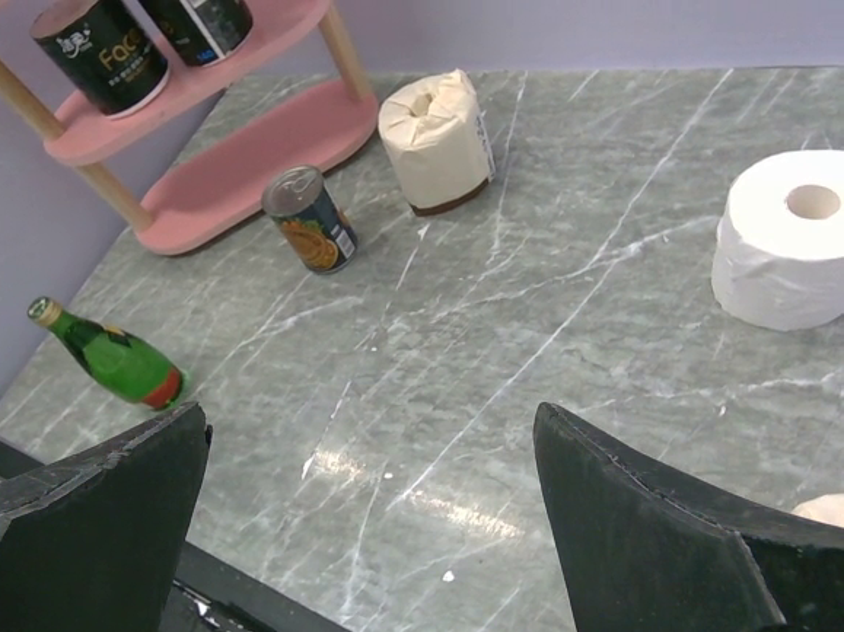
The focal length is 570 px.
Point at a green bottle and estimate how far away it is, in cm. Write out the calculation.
Position in the image: (117, 357)
Opposite edges: (30, 305), (177, 397)
Apparent span = sqrt((177 - 30)^2 + (397 - 305)^2) = 173 px
True span ≈ 18.4 cm
Distance from the camera = focal length * true span / apparent span = 570 * 18.4 / 173 = 60.6 cm
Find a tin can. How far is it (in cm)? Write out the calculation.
Position in the image: (298, 203)
Opposite edges: (280, 175), (346, 262)
Apparent span = sqrt((346 - 280)^2 + (262 - 175)^2) = 109 px
True span ≈ 12.3 cm
Distance from the camera = focal length * true span / apparent span = 570 * 12.3 / 109 = 64.3 cm
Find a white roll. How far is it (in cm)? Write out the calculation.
Position in the image: (777, 270)
Opposite edges: (777, 155), (777, 329)
Apparent span = 329 - 155 = 174 px
True span ≈ 14.2 cm
Distance from the camera = focal length * true span / apparent span = 570 * 14.2 / 174 = 46.5 cm
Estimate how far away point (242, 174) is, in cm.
81.4
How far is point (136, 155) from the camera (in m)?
0.909
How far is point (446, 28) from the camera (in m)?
0.772
